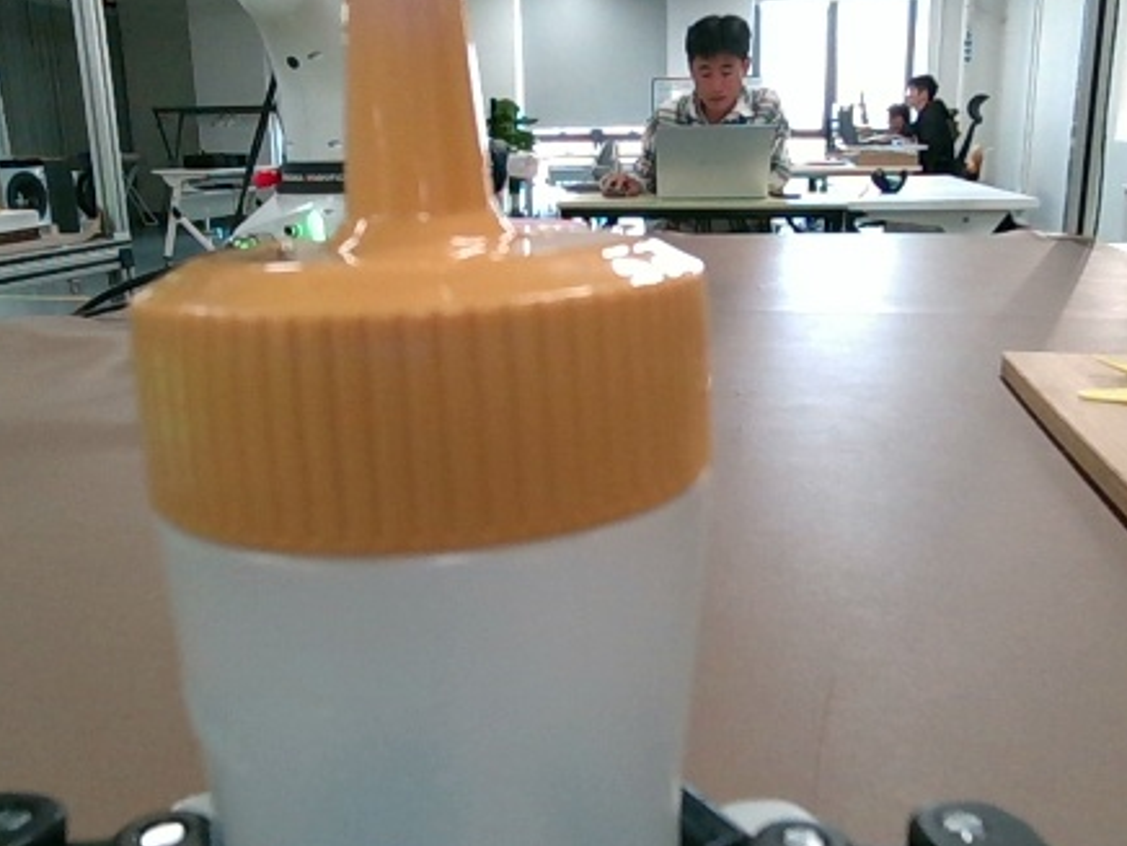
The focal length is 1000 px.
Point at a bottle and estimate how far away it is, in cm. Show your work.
Pixel: (430, 611)
Opposite edges: (138, 394), (709, 394)
Apparent size = 709 − 138 = 571 px
Actual size ≈ 4.8 cm
Distance from the camera = focal length × actual size / apparent size = 1000 × 4.8 / 571 = 8.4 cm
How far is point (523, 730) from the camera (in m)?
0.081
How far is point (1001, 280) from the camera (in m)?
1.174
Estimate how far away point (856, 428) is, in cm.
59.9
